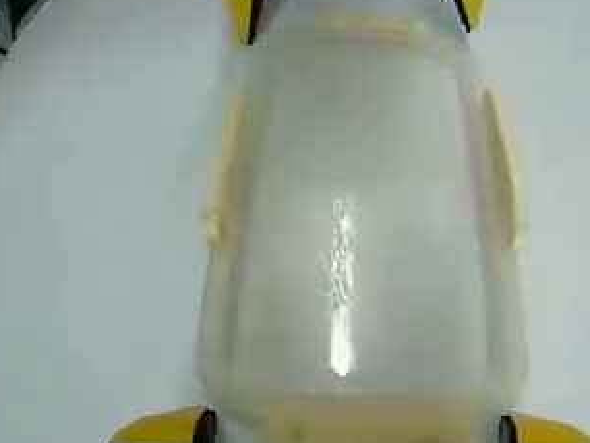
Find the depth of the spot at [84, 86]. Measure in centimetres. Roughly 20.4 cm.
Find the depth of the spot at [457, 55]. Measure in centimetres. Roughly 19.1 cm.
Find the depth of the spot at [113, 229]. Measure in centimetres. Roughly 16.2 cm.
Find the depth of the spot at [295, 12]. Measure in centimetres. Roughly 21.4 cm.
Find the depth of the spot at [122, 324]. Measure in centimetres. Roughly 14.4 cm.
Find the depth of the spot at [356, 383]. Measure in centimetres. Roughly 12.7 cm.
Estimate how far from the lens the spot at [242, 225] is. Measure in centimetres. Somewhere near 15.7 cm.
